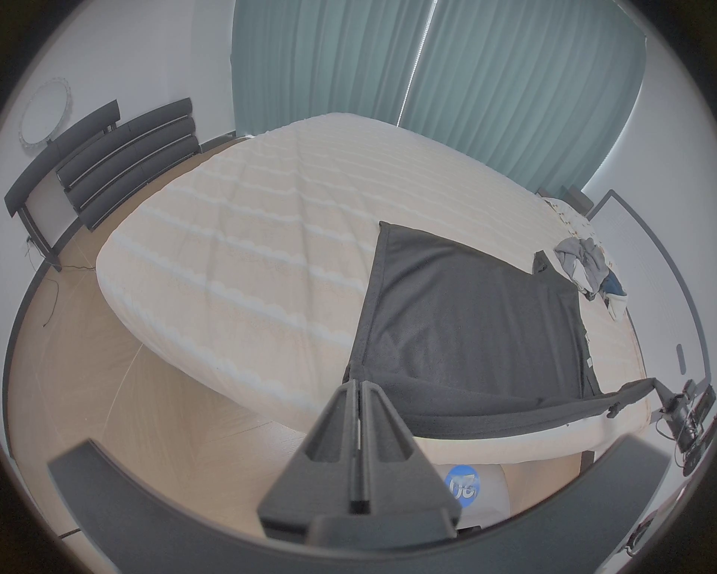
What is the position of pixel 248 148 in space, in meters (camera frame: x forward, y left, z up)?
(0.428, 0.307, 0.391)

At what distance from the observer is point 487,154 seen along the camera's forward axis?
1147 mm

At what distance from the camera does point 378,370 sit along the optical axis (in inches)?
7.61

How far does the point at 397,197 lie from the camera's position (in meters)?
0.411

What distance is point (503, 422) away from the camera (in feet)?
0.573

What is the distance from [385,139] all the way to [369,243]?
0.722 metres

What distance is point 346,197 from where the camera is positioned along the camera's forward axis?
14.40 inches

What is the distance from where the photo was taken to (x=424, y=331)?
0.230m

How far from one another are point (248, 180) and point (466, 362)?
0.503 m

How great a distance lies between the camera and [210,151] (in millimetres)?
1341

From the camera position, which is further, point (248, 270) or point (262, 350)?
point (248, 270)

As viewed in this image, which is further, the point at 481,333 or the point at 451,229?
the point at 451,229

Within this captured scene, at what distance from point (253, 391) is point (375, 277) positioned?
200mm

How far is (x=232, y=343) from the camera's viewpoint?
182 mm

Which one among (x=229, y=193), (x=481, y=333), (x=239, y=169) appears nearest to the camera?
(x=481, y=333)

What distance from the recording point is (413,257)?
299mm

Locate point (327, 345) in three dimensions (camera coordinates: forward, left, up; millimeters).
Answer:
(203, 33, -61)

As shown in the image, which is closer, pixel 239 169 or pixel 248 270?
pixel 248 270

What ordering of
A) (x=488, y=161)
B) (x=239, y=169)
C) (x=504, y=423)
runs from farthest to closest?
(x=488, y=161) → (x=239, y=169) → (x=504, y=423)

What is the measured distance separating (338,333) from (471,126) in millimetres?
1728

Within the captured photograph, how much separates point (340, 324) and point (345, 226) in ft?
0.561

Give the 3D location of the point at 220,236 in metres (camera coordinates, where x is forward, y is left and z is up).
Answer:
(0.249, 0.206, 0.077)

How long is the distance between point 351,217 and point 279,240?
0.437 ft
